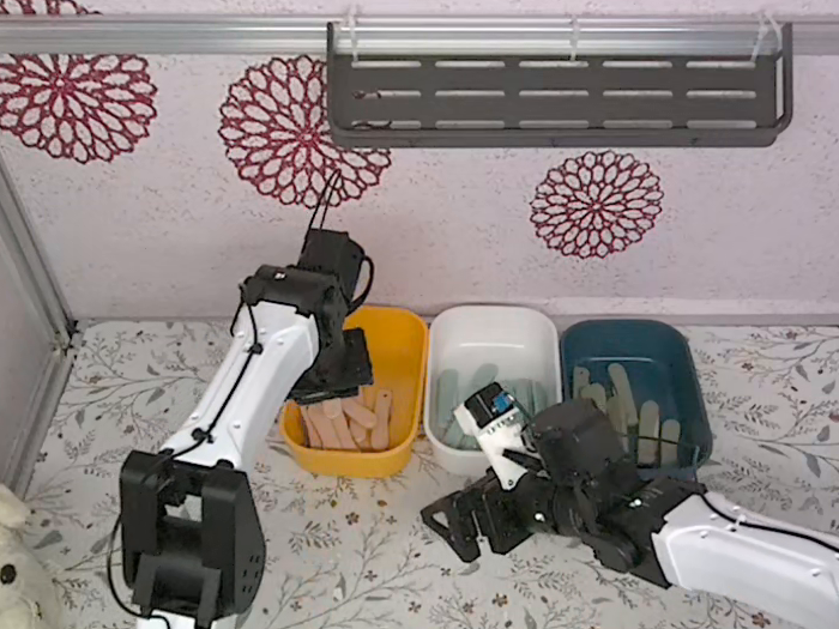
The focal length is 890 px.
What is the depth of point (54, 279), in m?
1.22
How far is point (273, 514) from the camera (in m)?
1.04
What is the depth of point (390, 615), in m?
0.96
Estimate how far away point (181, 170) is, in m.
1.09
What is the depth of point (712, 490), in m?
1.06
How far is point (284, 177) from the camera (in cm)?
111.0
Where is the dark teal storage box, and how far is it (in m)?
(661, 358), 1.163 m
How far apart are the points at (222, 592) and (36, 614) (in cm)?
32.0
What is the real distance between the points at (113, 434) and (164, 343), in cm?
16.7
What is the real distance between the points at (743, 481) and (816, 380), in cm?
20.5
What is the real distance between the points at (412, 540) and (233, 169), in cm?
50.2
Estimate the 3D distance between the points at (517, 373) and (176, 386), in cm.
44.8
